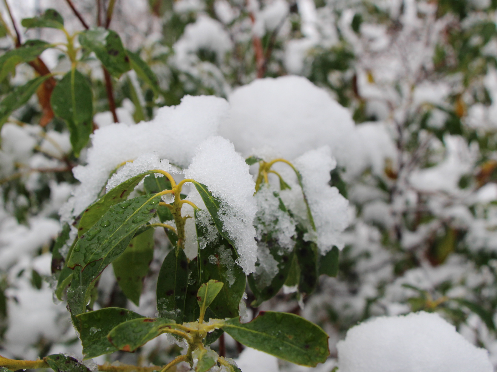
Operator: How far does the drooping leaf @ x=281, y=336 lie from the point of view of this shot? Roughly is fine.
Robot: Approximately 25 cm
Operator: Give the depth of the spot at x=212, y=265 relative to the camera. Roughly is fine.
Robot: Approximately 28 cm
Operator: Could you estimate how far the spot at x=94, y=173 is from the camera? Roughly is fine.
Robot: Approximately 34 cm
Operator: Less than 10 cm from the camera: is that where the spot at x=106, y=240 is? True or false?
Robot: False
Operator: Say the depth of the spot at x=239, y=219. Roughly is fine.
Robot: Approximately 28 cm
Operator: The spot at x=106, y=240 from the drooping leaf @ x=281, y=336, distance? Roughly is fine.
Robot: Approximately 11 cm
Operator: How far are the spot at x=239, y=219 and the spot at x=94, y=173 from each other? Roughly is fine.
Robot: Approximately 13 cm
